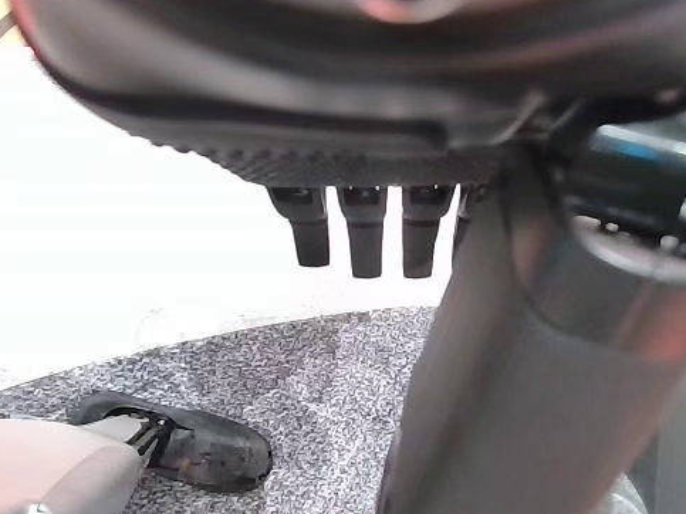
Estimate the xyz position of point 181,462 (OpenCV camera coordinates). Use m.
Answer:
(-0.157, 0.201, 0.427)

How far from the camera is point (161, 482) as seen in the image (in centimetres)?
45.2

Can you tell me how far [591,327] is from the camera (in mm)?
44

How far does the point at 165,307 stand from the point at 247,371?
0.117 meters

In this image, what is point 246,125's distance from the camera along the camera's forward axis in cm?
5.8

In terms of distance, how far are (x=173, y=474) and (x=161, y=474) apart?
0.051ft

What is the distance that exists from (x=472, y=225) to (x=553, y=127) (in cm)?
1.9

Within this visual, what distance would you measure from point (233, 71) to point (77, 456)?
268mm

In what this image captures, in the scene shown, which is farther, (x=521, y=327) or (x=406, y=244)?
(x=406, y=244)

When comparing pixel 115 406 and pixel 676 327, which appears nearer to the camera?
pixel 676 327

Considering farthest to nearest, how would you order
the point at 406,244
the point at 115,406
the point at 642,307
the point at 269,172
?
the point at 115,406 > the point at 406,244 > the point at 269,172 > the point at 642,307

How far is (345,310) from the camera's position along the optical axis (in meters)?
0.535

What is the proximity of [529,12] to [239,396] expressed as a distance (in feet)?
1.634

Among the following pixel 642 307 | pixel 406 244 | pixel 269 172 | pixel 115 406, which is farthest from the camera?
pixel 115 406

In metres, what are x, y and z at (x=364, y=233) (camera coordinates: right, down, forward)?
(0.009, -0.009, 0.170)

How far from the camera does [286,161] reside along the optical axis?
82 mm

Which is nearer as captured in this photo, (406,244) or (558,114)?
(558,114)

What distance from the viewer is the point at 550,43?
1.72 inches

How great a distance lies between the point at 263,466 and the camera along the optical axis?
45.4 centimetres

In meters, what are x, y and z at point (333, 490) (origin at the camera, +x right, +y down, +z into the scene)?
(-0.011, 0.261, 0.463)

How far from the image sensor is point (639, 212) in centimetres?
4.9

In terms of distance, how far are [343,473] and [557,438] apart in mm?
474

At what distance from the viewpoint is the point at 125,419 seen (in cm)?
41.7
